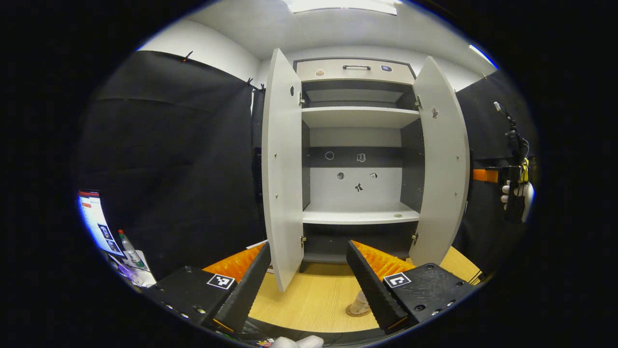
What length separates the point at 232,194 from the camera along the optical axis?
3.171 ft

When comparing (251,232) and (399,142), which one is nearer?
(399,142)

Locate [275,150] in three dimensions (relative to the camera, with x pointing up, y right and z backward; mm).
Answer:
(63, -69, -320)

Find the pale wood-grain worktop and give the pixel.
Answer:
[314, 299]

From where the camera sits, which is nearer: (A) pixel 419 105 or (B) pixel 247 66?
(A) pixel 419 105

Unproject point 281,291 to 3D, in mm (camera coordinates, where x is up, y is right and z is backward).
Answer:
(-359, -74, -306)

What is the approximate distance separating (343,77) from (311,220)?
620 mm

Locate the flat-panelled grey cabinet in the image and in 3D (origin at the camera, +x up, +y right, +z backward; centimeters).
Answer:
[355, 164], at (6.3, 23.0, -73.1)

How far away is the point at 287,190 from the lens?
1.277 ft

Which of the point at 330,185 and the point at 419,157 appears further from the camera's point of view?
the point at 330,185

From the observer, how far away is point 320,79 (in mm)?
491

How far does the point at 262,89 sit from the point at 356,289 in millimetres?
1639

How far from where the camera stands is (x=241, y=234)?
1.01 metres

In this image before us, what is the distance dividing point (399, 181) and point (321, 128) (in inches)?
19.98

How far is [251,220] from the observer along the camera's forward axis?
1.13 meters

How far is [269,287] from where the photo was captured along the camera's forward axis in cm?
45.9

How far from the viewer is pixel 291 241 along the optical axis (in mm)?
397

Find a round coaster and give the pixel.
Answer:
[356, 313]

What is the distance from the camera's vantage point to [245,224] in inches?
41.60

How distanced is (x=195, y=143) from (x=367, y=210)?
973 millimetres
